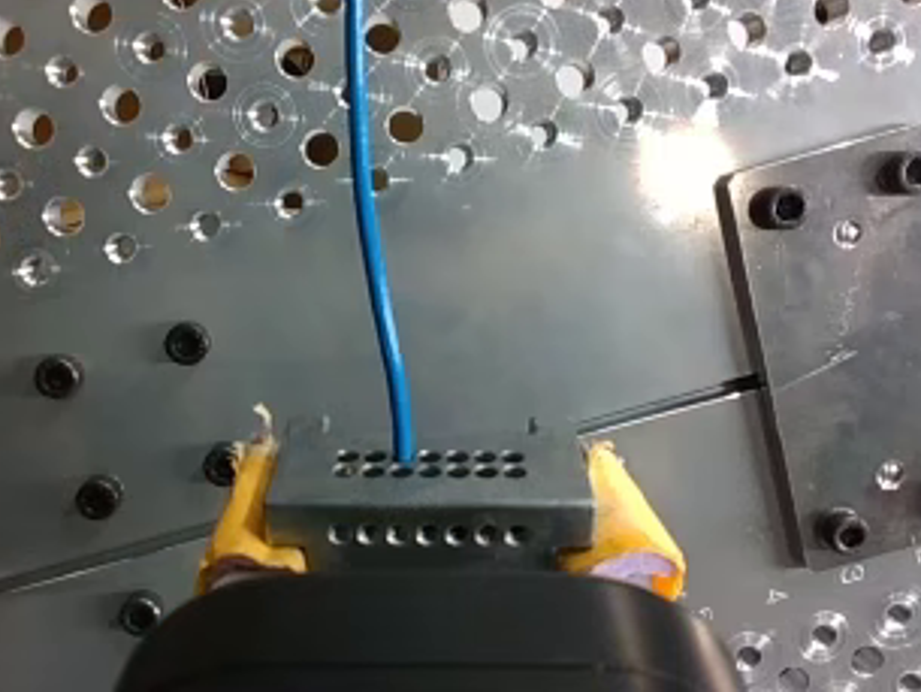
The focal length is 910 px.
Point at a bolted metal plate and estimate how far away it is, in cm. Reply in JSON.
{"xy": [868, 342], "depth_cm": 21.7}
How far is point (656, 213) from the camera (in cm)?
21.3
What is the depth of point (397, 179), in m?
0.21
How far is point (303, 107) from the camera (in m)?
0.20
